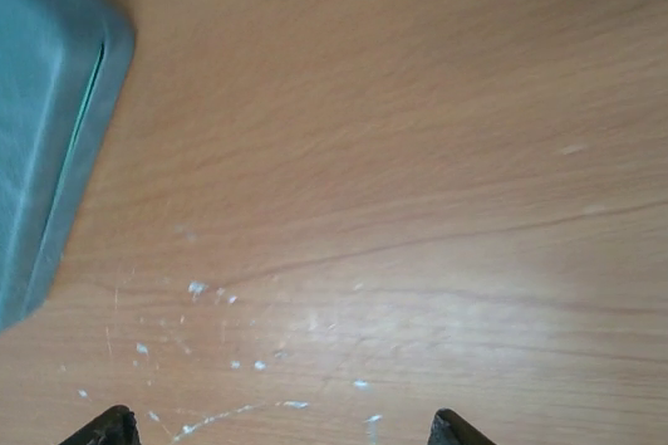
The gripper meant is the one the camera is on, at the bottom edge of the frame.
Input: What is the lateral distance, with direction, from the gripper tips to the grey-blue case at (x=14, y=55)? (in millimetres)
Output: Just about 82 millimetres to the left.
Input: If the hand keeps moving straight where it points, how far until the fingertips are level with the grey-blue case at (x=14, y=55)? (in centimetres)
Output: I'd say 8.9 centimetres.
